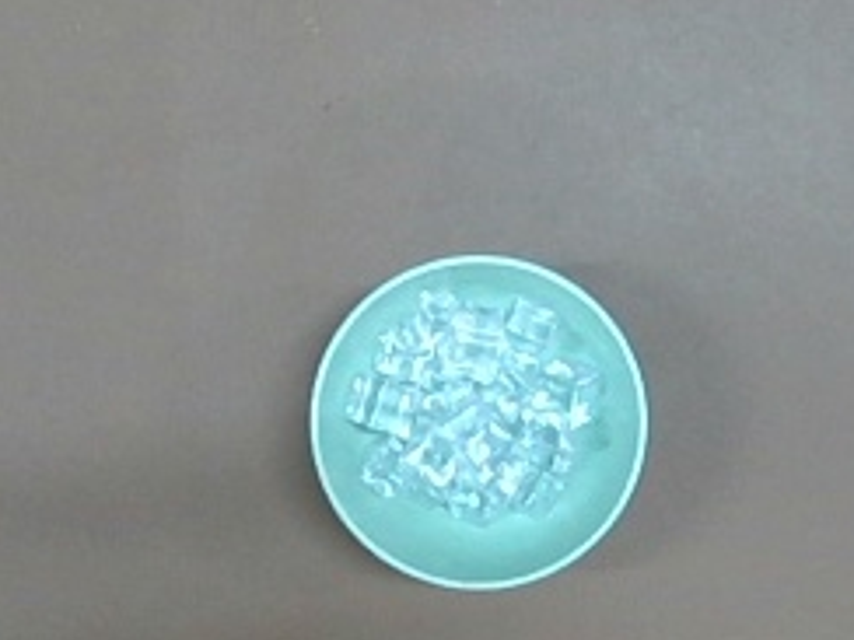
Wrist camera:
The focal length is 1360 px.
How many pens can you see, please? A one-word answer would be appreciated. Zero
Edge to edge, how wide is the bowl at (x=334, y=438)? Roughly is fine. around 14 centimetres
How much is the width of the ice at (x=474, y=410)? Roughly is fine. around 10 centimetres
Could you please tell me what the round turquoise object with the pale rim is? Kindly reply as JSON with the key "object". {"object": "bowl"}
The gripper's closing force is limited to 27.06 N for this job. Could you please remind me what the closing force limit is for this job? The closing force limit is 27.06 N.
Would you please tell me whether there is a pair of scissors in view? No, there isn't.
